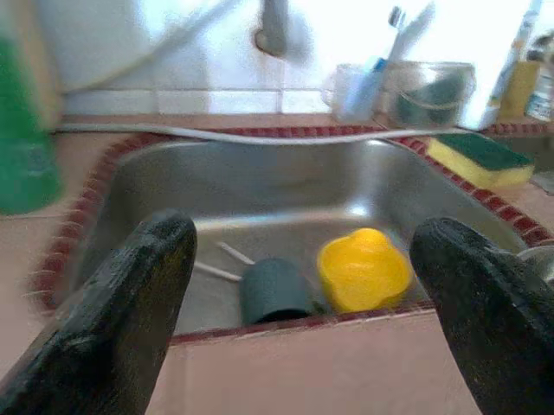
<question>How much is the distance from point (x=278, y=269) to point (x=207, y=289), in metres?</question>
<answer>0.105 metres or so.</answer>
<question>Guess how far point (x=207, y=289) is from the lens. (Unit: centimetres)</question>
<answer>Approximately 43.5 centimetres.</answer>
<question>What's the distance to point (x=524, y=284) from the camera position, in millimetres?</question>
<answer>66 millimetres.</answer>
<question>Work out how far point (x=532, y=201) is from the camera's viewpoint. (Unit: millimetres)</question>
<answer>Point (x=532, y=201) sits about 363 millimetres away.</answer>
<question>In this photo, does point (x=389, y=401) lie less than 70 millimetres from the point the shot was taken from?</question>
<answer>No</answer>
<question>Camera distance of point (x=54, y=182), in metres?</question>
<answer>The depth is 0.298 metres.</answer>
